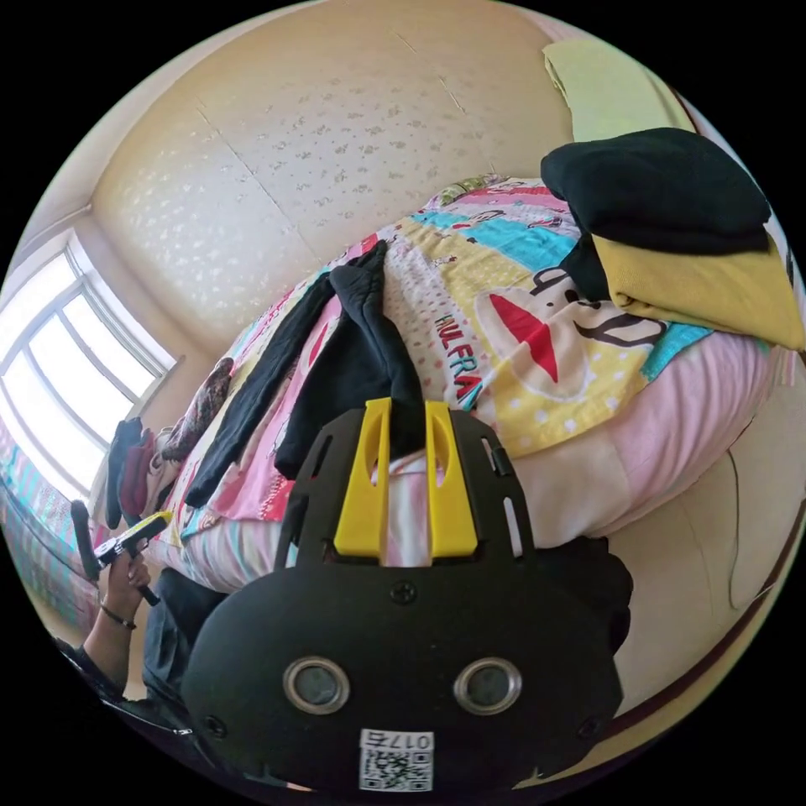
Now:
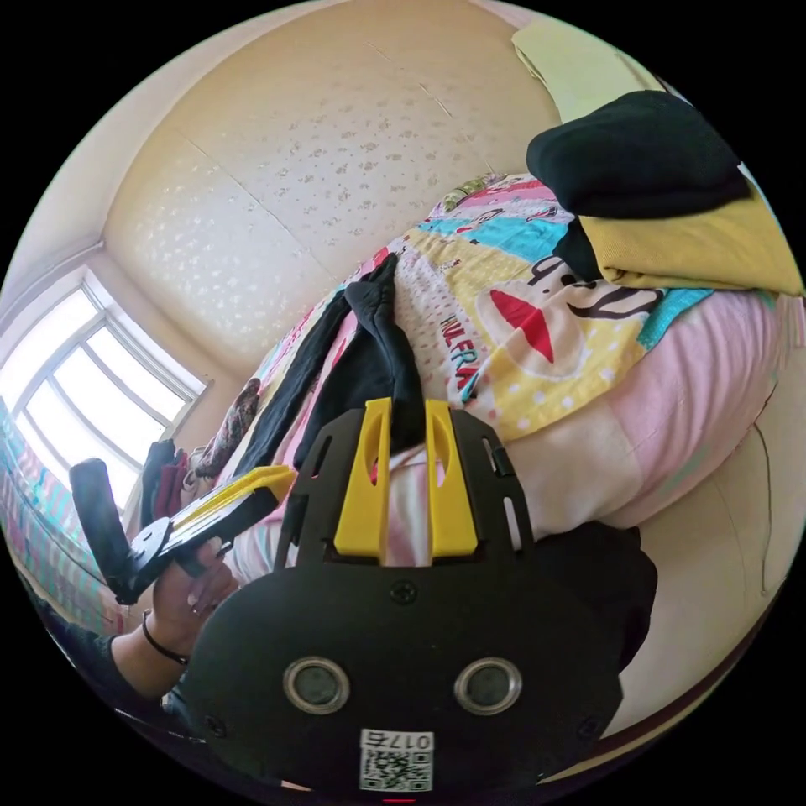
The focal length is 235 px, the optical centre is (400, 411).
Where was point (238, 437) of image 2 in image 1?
[207, 420]
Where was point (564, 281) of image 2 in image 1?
[568, 297]
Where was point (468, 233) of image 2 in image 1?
[465, 230]
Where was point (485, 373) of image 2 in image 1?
[487, 386]
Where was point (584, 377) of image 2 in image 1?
[588, 402]
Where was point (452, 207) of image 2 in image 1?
[448, 202]
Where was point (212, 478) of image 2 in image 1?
[179, 462]
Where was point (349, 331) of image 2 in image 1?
[332, 317]
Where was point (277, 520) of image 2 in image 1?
[251, 519]
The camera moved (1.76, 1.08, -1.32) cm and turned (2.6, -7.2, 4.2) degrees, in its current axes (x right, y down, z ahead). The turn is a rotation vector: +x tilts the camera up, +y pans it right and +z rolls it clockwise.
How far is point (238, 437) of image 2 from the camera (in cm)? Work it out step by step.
In image 1: (207, 420)
Lens distortion: too large to triangulate
Depth ≈ 65.1 cm
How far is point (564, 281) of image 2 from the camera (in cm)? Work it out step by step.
In image 1: (568, 297)
Lens distortion: too large to triangulate
Depth ≈ 18.4 cm
